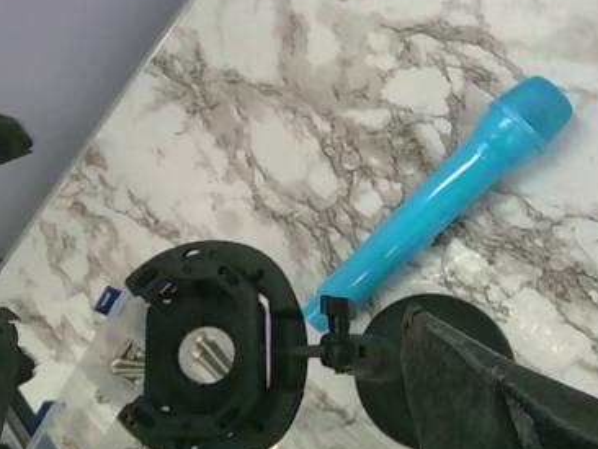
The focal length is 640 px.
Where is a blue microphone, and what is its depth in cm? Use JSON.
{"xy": [530, 113], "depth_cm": 41.6}
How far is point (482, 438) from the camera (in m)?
0.10
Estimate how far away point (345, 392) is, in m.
0.48
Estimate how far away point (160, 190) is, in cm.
61.6
